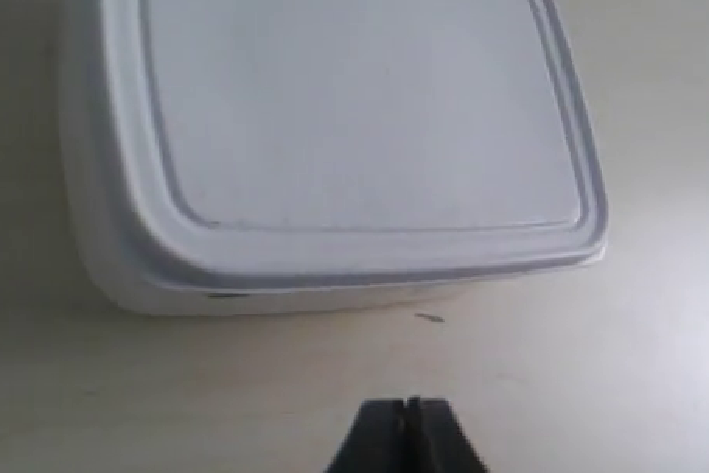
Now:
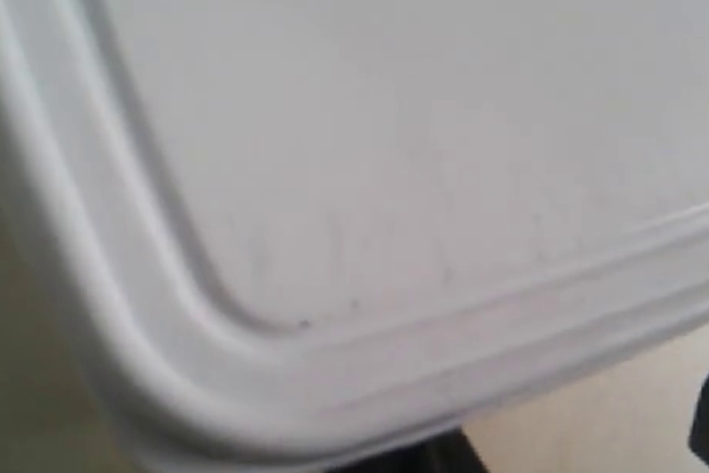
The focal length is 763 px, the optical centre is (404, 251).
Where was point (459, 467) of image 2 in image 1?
on the gripper
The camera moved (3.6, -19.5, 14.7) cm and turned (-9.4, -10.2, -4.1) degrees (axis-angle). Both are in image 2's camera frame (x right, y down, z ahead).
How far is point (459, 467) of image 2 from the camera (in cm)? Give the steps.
In image 1: it moves with the camera, so can't triangulate
Depth by eye ≈ 9.4 cm
